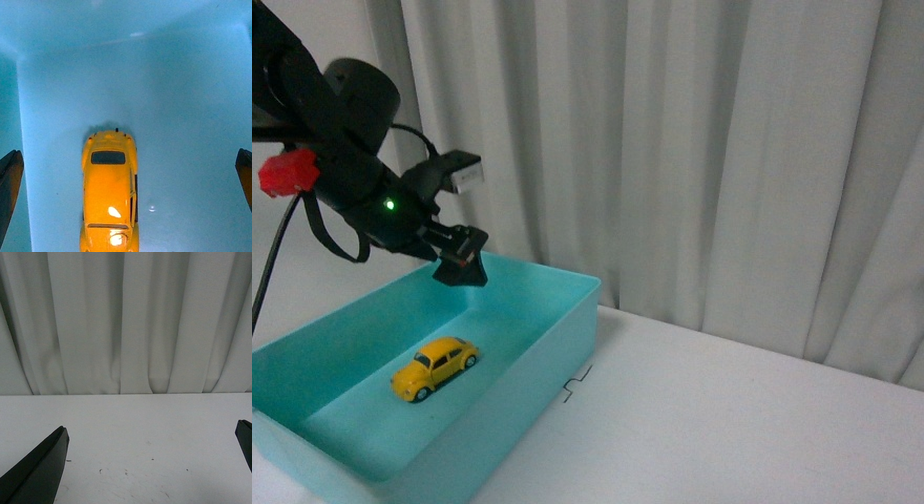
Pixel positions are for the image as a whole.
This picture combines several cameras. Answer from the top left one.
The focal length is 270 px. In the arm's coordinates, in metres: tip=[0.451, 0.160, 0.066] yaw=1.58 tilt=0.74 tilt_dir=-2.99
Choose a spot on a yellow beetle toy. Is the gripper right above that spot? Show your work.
Yellow beetle toy: at (109, 193)
Going straight down, the gripper lands at: (127, 151)
Gap right in the picture: about -0.011 m
Gap up in the picture: about -0.030 m
Picture right, in the arm's axes = (cos(yaw), sin(yaw)) = (cos(1.58), sin(1.58)) = (-0.009, 1.000)
Picture up, in the arm's axes = (-sin(yaw), cos(yaw)) = (-1.000, -0.009)
Move = gap right * picture right + gap up * picture up = -0.011 * (-0.009, 1.000) + (-0.030) * (-1.000, -0.009) = (0.030, -0.011) m
New position = tip + move = (0.451, 0.160) + (0.030, -0.011) = (0.481, 0.149) m
Length of the move = sqrt(0.030^2 + (-0.011)^2) = 0.032 m
Lined up (within 0.02 m)? 0.032 >= 0.02, so no
